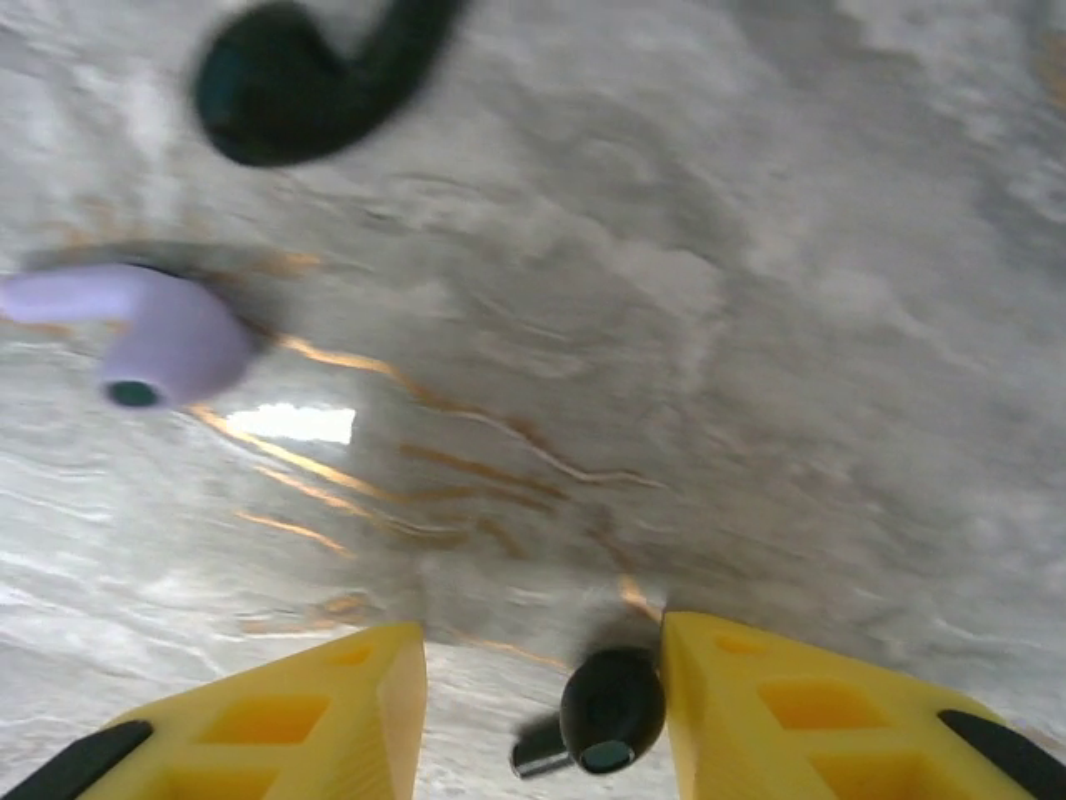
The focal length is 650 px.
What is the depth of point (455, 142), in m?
0.07
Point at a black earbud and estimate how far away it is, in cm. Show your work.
Pixel: (278, 100)
Opposite edges: (194, 83), (422, 83)
Apparent size = 422 - 194 = 228 px
Actual size ≈ 2.0 cm
Depth = focal length × actual size / apparent size = 650 × 2.0 / 228 = 5.7 cm
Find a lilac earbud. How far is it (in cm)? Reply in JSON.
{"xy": [184, 349], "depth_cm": 7.0}
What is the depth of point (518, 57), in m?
0.06
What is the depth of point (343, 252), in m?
0.07
